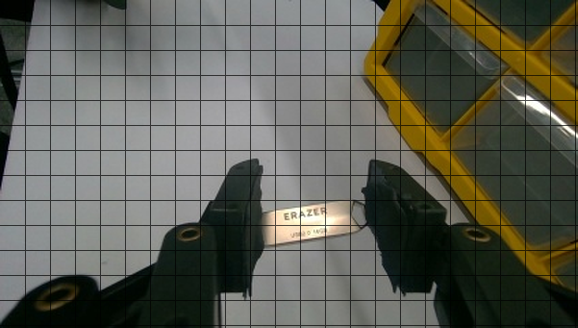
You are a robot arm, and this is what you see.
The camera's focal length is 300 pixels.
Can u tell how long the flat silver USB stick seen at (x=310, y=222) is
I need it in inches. 1.1 inches.
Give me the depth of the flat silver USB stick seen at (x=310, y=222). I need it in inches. 3.3 inches.
